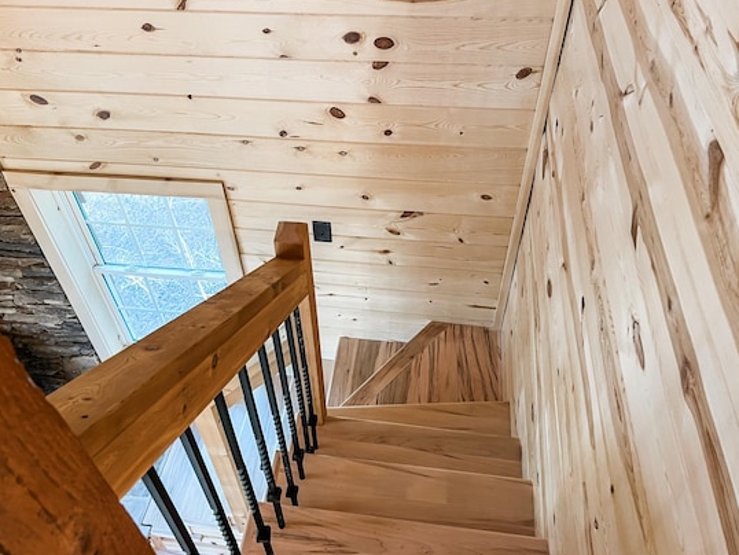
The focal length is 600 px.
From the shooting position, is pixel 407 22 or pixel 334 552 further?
pixel 407 22

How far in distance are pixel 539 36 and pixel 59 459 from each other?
2.00 meters

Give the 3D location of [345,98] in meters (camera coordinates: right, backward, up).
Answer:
(-0.09, -2.32, 0.70)

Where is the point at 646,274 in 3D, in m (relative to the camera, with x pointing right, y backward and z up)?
(0.43, -0.95, 0.01)

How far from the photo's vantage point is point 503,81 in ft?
7.15

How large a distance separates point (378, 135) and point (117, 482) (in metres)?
1.95

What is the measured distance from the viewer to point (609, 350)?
3.79ft

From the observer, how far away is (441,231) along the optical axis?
2.83 meters

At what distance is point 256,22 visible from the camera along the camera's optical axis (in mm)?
2108

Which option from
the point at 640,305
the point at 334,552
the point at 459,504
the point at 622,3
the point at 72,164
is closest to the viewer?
the point at 640,305

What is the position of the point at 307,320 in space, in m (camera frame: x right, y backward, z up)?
(-0.20, -1.92, -0.14)

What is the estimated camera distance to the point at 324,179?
2656mm

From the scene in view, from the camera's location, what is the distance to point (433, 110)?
7.59ft

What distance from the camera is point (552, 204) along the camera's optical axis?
192 centimetres

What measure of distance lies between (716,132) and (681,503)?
1.55ft

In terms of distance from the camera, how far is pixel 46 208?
3056mm

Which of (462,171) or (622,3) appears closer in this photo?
(622,3)

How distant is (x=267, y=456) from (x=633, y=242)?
3.18 ft

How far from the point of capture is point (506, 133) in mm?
2353

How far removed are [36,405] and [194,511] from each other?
431 cm

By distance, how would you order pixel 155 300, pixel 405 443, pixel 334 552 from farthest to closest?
1. pixel 155 300
2. pixel 405 443
3. pixel 334 552

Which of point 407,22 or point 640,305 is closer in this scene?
point 640,305

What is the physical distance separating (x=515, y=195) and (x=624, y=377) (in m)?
1.62
